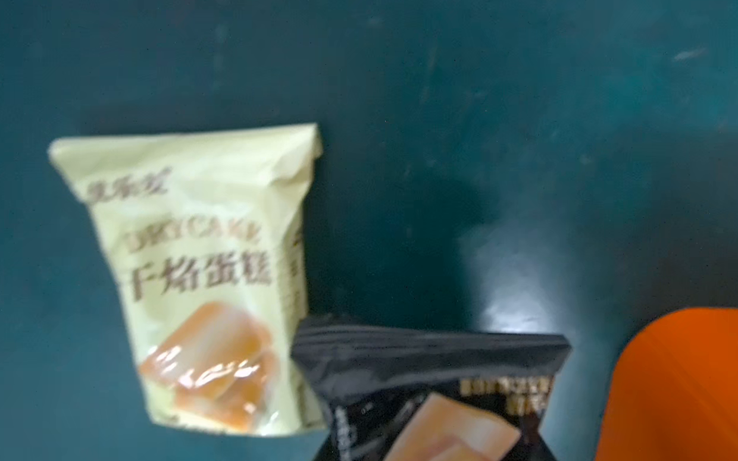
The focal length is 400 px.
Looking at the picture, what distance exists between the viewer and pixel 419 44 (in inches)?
3.37

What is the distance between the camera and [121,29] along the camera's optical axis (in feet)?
0.31

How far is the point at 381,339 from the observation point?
2.92 inches

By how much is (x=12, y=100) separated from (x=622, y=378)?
0.16 m

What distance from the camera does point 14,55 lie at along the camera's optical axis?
0.10m

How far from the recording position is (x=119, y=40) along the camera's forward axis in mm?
94

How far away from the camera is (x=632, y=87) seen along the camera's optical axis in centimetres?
8.1

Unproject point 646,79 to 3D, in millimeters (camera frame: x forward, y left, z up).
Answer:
(80, -63, 32)

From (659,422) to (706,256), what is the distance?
0.04 m

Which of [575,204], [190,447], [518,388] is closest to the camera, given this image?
[518,388]

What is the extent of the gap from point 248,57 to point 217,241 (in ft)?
0.12

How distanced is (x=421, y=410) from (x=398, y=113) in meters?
0.06

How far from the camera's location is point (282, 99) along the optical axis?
9.4 centimetres

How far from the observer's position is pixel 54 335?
121 mm

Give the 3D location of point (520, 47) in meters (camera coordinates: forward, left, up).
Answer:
(0.083, -0.033, 0.038)

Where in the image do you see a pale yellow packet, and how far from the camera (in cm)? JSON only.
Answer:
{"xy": [205, 279], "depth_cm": 9.1}

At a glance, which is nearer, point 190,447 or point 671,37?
point 671,37

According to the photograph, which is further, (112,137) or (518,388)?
(112,137)
